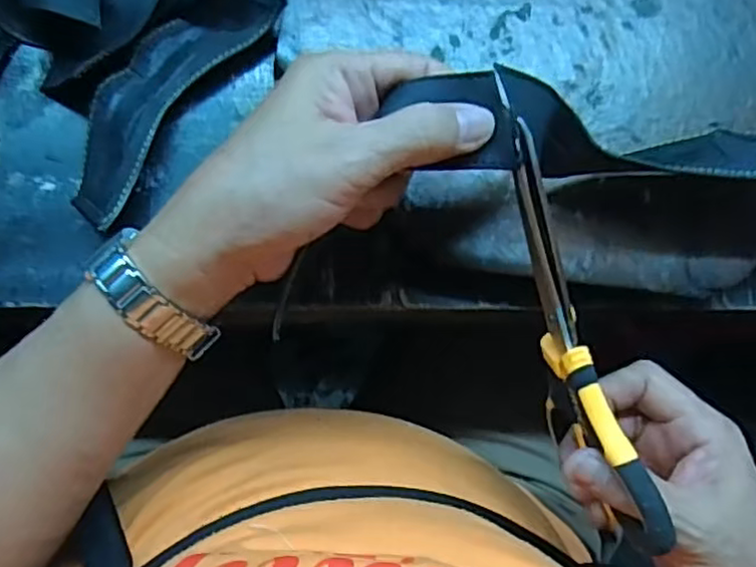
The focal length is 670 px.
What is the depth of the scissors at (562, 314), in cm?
27.8
